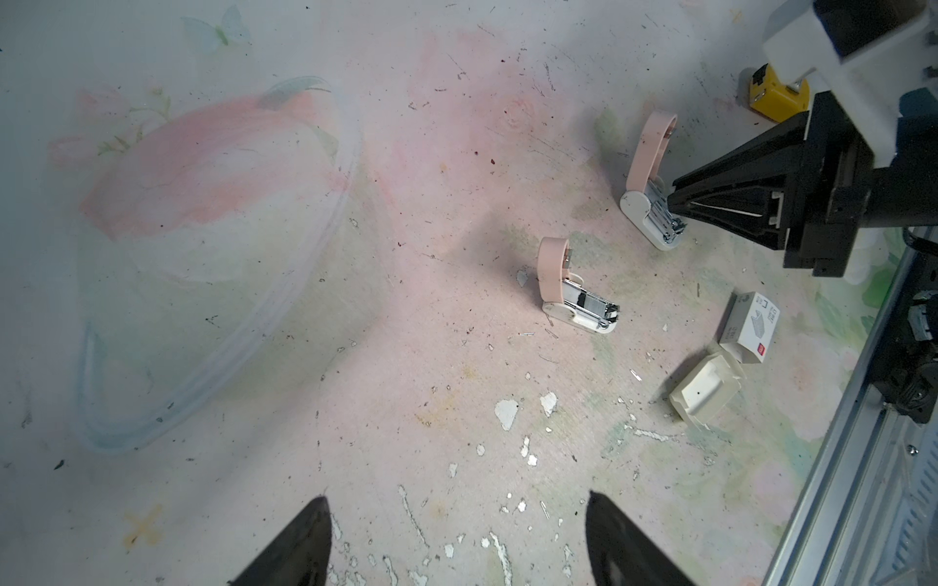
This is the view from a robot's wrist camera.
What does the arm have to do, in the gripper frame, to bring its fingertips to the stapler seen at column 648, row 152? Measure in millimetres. Right by 149 millimetres; up by 81 millimetres; forward by 214 millimetres.
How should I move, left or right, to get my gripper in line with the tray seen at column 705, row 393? Right.
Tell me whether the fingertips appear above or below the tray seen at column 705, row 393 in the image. Below.
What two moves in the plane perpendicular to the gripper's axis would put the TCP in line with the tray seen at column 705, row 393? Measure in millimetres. Right by 215 millimetres; down by 92 millimetres.
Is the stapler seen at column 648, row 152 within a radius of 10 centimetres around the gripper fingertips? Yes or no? No.
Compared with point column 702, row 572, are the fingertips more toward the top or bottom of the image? Top.
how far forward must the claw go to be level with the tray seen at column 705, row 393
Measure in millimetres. Approximately 160 millimetres.
